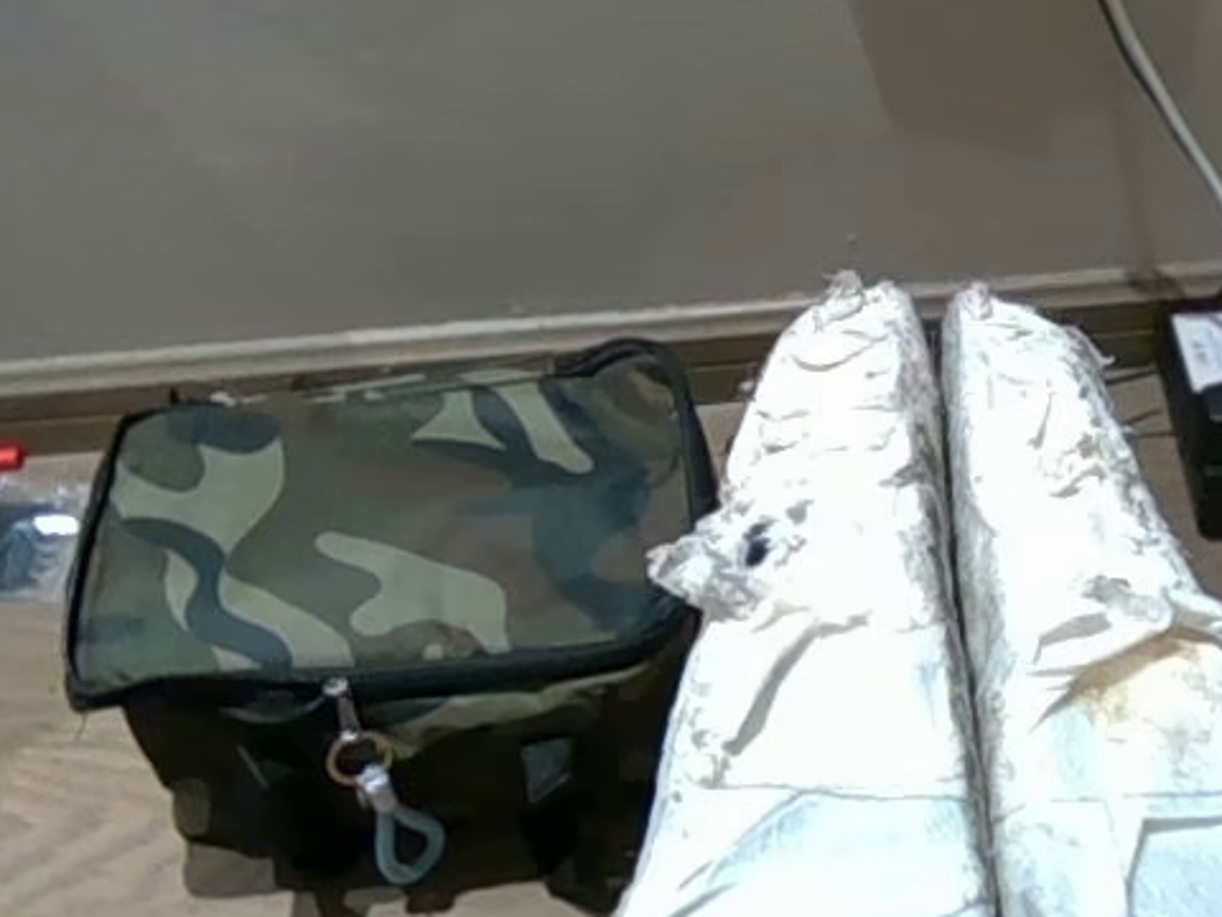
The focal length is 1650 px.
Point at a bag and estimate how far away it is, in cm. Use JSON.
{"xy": [380, 635], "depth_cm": 76.9}
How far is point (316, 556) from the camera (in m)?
0.797
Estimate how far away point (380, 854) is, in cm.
81.6
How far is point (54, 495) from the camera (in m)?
1.086
